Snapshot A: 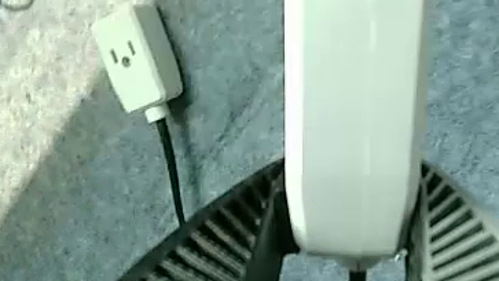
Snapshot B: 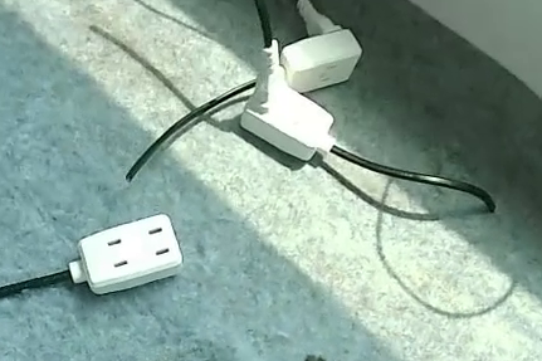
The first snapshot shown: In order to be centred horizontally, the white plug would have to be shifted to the right.
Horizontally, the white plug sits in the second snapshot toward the left.
